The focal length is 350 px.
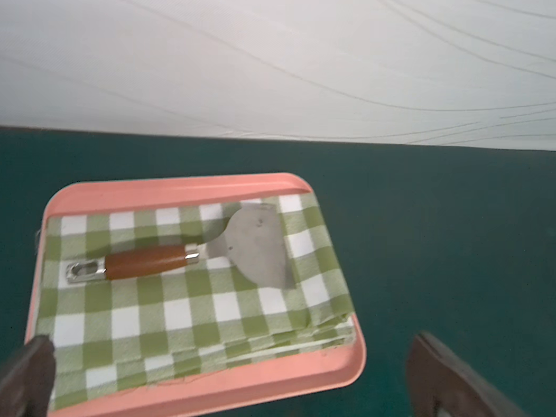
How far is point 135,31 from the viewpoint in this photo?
12.55 inches

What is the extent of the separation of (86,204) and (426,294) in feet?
1.254

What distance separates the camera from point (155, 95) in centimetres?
38.6

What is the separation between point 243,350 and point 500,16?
0.429 m

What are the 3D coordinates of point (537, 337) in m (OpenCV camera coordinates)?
(0.275, 0.126, 0.447)

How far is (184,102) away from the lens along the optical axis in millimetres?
404

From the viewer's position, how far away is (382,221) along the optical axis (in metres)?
0.470

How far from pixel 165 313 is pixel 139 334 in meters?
0.028

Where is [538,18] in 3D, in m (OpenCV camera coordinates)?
(0.291, -0.204, 0.423)

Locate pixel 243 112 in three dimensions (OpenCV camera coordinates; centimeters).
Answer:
(-4.5, -11.4, 43.8)

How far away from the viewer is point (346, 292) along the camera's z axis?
36.8 centimetres

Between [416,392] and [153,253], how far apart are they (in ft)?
0.908

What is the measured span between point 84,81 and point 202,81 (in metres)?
0.128

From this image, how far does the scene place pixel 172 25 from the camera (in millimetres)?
323

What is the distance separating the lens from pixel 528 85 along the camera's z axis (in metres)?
0.515

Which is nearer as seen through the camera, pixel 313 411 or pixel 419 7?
pixel 313 411

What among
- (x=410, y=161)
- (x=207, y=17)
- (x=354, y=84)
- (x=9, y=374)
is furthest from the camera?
(x=410, y=161)

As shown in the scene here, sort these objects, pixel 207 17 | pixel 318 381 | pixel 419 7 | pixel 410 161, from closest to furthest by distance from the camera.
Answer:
pixel 207 17
pixel 318 381
pixel 419 7
pixel 410 161

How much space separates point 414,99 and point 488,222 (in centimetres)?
18.1

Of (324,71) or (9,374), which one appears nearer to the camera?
(9,374)

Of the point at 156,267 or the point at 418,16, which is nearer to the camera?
the point at 156,267

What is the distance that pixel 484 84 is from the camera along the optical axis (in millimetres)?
493

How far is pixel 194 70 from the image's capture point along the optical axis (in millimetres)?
372
